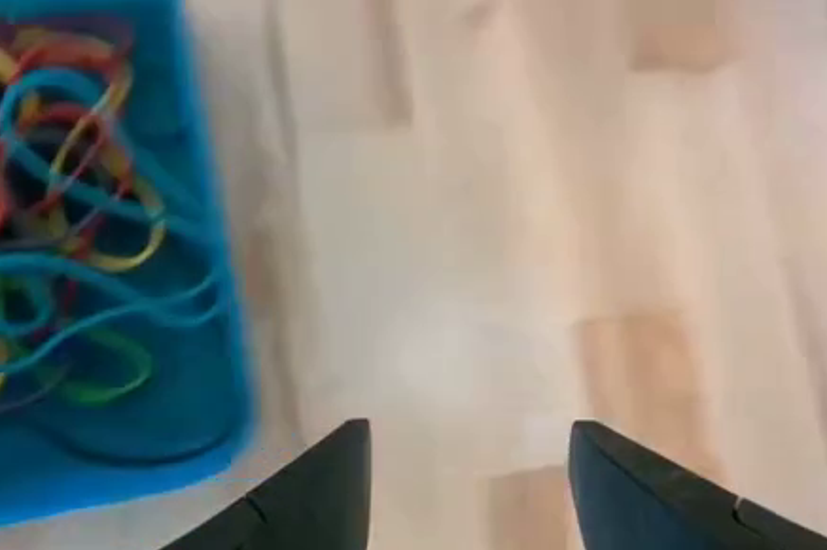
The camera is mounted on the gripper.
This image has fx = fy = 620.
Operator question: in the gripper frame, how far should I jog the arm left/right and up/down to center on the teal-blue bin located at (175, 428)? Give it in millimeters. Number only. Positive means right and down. (-89, 39)
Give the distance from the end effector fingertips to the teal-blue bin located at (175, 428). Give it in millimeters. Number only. 126
